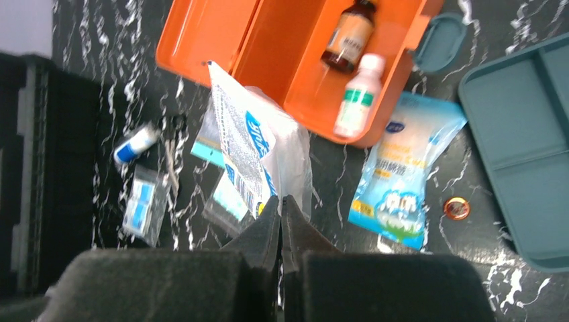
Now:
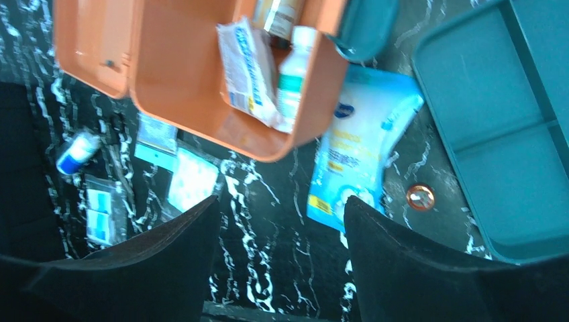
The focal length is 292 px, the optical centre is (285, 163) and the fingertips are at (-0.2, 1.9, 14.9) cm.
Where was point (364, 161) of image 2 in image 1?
[410, 170]
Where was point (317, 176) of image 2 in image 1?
[363, 182]
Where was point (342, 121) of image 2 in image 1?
[392, 135]
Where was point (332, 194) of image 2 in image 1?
[376, 198]
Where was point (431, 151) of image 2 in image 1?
[467, 169]
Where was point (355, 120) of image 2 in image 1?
[405, 134]
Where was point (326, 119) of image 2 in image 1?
[380, 131]
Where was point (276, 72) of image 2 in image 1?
[343, 88]
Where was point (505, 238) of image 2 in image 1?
[537, 253]
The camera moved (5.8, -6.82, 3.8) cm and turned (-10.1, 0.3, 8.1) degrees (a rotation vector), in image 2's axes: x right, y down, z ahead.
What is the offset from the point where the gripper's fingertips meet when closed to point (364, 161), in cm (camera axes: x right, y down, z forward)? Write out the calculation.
Same point in image 1: (410, 170)
Lens distortion: small
Corrected for the turn = (410, 170) rotated by (10.1, -0.3, -8.1) degrees = (406, 100)
Parallax in y = 100 - 161 = -61 px
Pixels from centre = 100 - 163 = -63 px
Depth = (focal length * move down - pixels from centre * move ahead) / parallax = (292 * (-6.82) - (-63) * 3.8) / (-61) = (-1991.44 - (-239.4)) / (-61) = -1752.04 / (-61) = 28.7 cm
Right of the camera = (x - centre x) * depth / focal length = (364 - 285) * 28.7 / 292 = 7.8 cm
Down from the camera = (y - centre y) * depth / focal length = (161 - 163) * 28.7 / 292 = -0.2 cm
Offset = (right, down, depth) - fingertips = (7.8, -0.2, 28.7) - (-0.2, 1.9, 14.9) = (8.0, -2.1, 13.8) cm
If I closed now, would that point be between the fingertips? no
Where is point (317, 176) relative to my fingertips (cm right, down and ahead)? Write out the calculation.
Same point in image 1: (363, 182)
Lens distortion: small
Corrected for the turn = (363, 182) rotated by (10.1, -0.3, -8.1) degrees = (360, 119)
Parallax in y = 119 - 176 = -57 px
Pixels from centre = 119 - 163 = -44 px
Depth = (focal length * move down - pixels from centre * move ahead) / parallax = (292 * (-6.82) - (-44) * 3.8) / (-57) = (-1991.44 - (-167.2)) / (-57) = -1824.24 / (-57) = 32.0 cm
Right of the camera ≈ 3.6 cm
Down from the camera ≈ 1.3 cm
Offset = (right, down, depth) - fingertips = (3.6, 1.3, 32.0) - (-0.2, 1.9, 14.9) = (3.8, -0.6, 17.1) cm
If I closed now, would that point be between the fingertips? no
